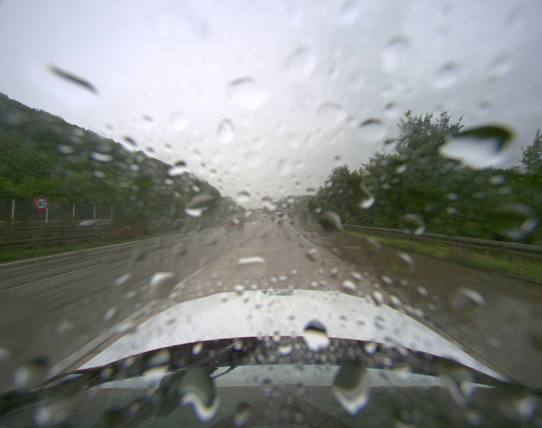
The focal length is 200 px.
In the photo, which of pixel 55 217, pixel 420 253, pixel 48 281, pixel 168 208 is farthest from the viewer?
pixel 168 208

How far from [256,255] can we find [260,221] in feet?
157

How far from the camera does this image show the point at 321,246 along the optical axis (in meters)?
9.65

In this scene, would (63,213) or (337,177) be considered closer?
(63,213)

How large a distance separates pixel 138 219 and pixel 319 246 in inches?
2197

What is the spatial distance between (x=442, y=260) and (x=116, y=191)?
58196 mm

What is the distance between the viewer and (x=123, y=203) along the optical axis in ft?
154

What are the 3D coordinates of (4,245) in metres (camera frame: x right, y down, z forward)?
(-10.85, 1.31, 8.15)

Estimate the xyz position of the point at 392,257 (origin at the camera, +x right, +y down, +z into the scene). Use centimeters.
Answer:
(411, 154, 708)

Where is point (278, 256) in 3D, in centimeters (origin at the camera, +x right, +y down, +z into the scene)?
(13, 161, 761)

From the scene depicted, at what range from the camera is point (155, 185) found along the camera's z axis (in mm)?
71984

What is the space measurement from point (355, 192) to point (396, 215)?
9436 millimetres

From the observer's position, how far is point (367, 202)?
69.9 feet

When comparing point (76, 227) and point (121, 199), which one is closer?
point (76, 227)

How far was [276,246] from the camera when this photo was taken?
391 inches

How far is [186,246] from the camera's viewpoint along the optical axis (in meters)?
10.3

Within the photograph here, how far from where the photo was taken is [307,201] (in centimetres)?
6517

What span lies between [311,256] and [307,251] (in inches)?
35.8

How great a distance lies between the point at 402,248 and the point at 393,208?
10.2 meters

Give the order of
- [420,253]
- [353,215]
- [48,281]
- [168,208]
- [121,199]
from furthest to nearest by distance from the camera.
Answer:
[168,208] → [121,199] → [353,215] → [420,253] → [48,281]

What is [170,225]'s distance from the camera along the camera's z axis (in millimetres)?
21625

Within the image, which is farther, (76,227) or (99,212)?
(99,212)

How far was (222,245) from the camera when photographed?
424 inches
